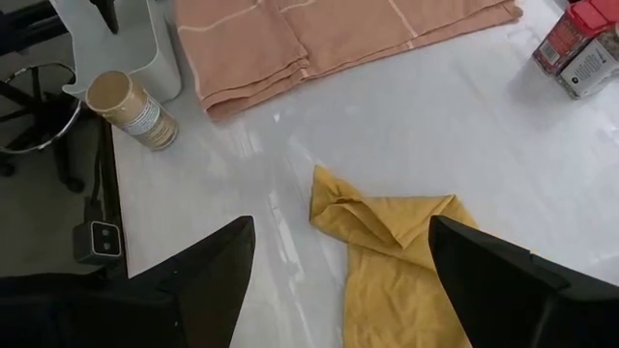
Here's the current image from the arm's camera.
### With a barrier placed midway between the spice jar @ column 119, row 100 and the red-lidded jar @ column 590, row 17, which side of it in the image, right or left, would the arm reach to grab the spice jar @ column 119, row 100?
left

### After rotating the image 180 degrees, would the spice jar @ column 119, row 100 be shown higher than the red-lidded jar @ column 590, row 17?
yes

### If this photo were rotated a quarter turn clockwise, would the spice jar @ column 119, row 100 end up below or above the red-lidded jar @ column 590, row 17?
above

